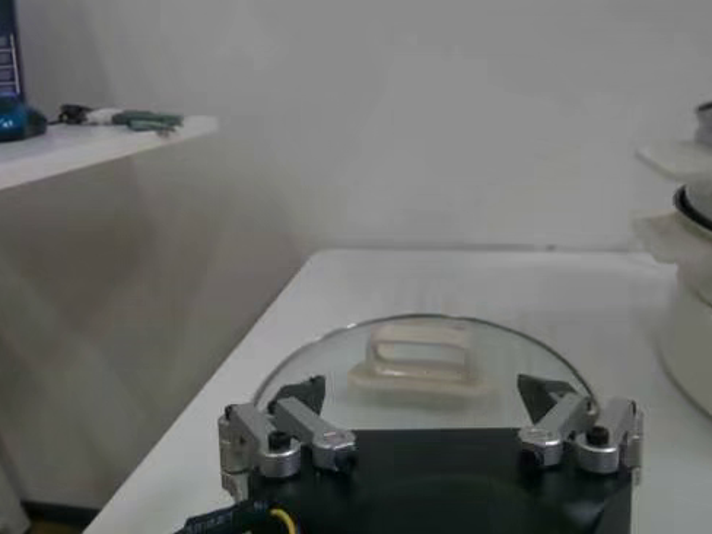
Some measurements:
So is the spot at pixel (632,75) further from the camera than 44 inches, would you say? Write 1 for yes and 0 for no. 0
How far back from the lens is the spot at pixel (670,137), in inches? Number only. 22.8
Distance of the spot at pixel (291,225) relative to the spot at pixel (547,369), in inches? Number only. 18.3
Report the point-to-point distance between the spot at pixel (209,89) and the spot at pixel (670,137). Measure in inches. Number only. 24.9
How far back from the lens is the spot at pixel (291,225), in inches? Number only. 29.9
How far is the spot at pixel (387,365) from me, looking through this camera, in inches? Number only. 15.1
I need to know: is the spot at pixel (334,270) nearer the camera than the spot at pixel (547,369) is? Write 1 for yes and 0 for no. 0
